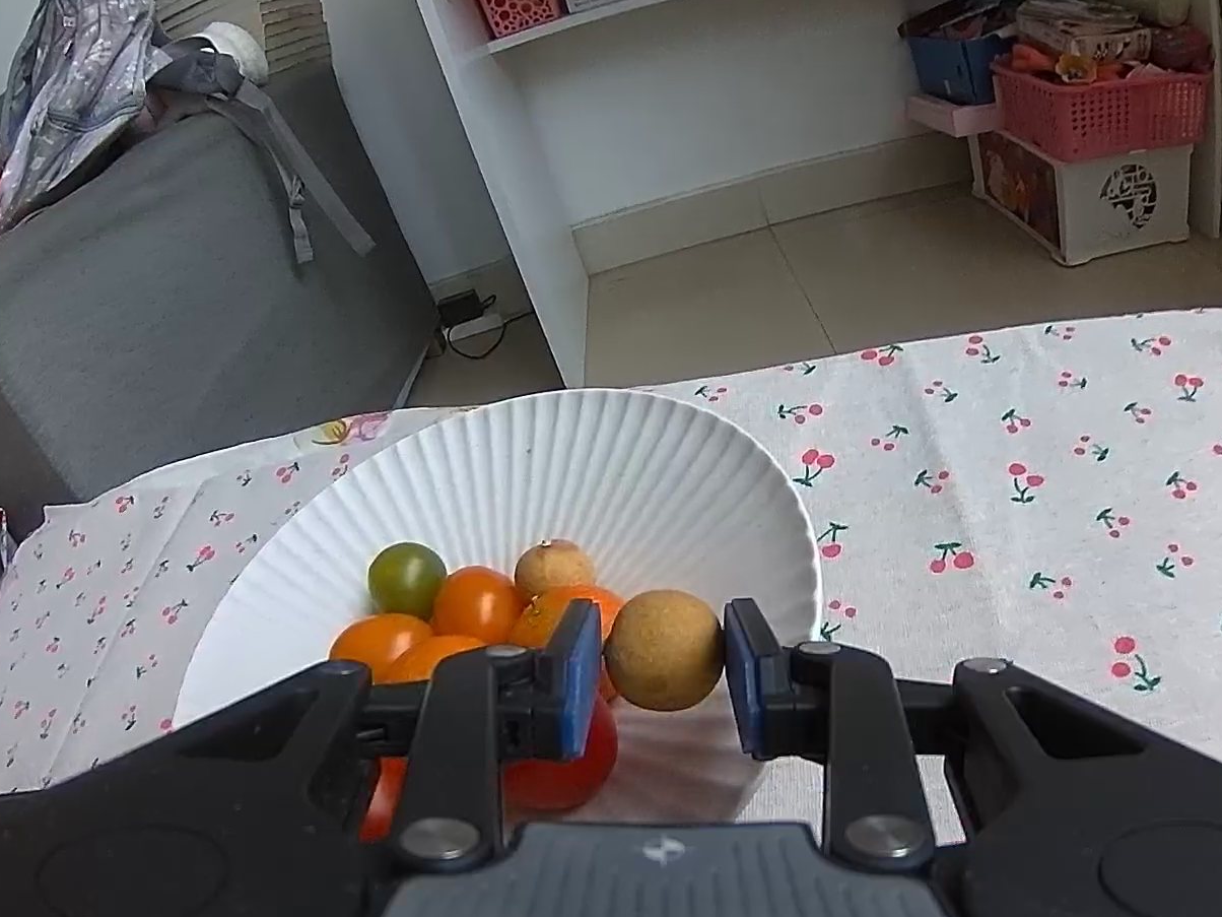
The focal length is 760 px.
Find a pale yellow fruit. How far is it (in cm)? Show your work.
Pixel: (664, 652)
Opposite edges: (663, 590), (663, 711)
Apparent span = 711 − 590 = 121 px
Physical span ≈ 2.2 cm
Depth = focal length × physical span / apparent span = 760 × 2.2 / 121 = 13.8 cm
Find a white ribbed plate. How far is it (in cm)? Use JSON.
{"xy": [653, 482], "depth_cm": 24.3}
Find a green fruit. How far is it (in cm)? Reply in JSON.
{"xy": [404, 575], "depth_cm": 23.4}
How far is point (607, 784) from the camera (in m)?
0.170
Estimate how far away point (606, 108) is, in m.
1.131
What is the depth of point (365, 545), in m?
0.265
